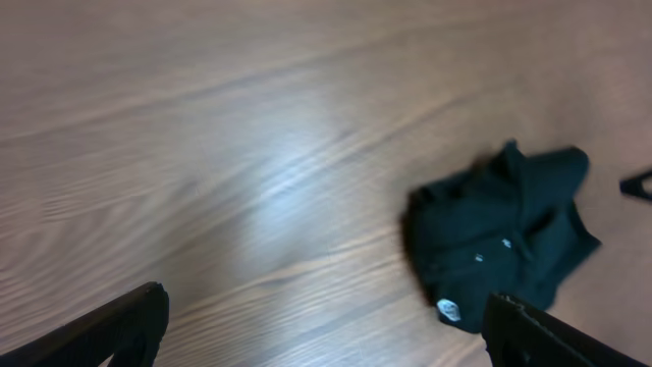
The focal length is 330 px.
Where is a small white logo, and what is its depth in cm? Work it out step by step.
Position in the image: (449, 310)
Edge pixels: (438, 300), (460, 317)
Size in pixels = sqrt((460 - 438)**2 + (317 - 300)**2) = 28 px
Actual size ~ 2.9 cm
Distance from the camera = focal length * actual size / size in pixels = 330 * 2.9 / 28 = 34.2 cm
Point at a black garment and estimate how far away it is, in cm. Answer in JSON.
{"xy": [499, 239], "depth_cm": 34.6}
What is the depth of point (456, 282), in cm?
34.3
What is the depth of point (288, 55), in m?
0.379
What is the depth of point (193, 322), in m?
0.329
